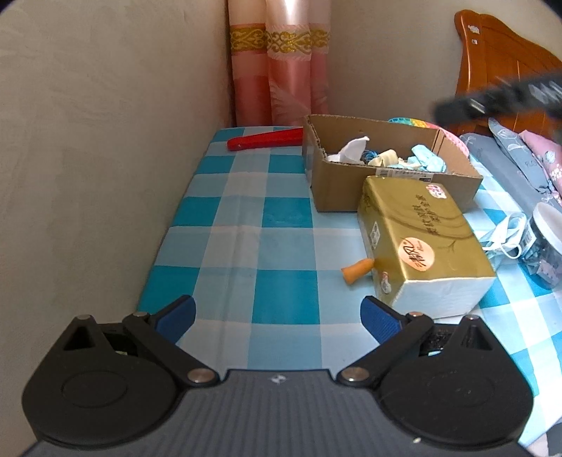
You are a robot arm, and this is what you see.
- Give me the range from the camera to the orange earplug seen at 358,269. I need it in millimeters. No need to be exact.
- The orange earplug seen at 358,269 appears at a camera distance of 220 millimeters.
- What's the distance to the point at 365,295 from the camera position? I need it in millimeters. No need to be exact.
- From the viewpoint of this photo, the point at 365,295 is 219 millimeters away.
- Roughly how far is the point at 359,177 from the orange earplug seen at 358,269 in the actual scene? I need it in millimeters. No need to be exact.
- Measured point to point, the point at 359,177 and the orange earplug seen at 358,269 are 99 millimeters apart.
